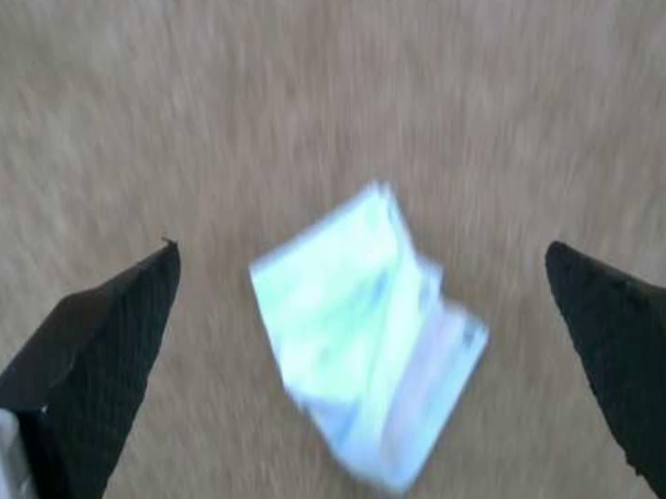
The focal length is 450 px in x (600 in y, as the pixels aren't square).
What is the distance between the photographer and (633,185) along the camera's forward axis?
248mm

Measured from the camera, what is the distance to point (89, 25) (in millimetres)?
323

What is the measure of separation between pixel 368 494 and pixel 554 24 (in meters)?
0.25

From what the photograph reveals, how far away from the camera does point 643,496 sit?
0.635ft

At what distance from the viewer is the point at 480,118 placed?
0.890 ft

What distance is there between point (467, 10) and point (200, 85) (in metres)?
0.18

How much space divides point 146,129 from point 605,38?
29.9 cm

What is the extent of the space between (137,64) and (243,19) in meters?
0.08

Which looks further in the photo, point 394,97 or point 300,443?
point 394,97

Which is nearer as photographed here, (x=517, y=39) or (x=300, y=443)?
(x=300, y=443)

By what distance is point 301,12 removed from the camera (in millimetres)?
313

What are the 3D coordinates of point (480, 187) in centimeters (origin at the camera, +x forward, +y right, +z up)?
(25.4, 8.3, 2.6)

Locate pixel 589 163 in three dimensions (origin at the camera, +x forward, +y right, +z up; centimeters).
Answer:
(25.5, 14.7, 3.7)

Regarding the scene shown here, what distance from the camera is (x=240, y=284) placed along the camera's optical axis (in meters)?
0.24

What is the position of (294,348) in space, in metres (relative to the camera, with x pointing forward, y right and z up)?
(0.208, -0.018, -0.035)

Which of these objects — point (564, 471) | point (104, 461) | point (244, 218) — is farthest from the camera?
point (244, 218)

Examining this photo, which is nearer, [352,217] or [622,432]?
[622,432]

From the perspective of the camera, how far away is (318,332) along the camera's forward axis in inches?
8.26

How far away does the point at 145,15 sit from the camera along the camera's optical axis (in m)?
0.32

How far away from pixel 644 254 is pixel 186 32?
303 millimetres

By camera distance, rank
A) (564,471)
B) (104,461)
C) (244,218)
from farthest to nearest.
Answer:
(244,218) > (564,471) > (104,461)

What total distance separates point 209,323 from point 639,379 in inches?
7.60

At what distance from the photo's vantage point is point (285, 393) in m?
0.22
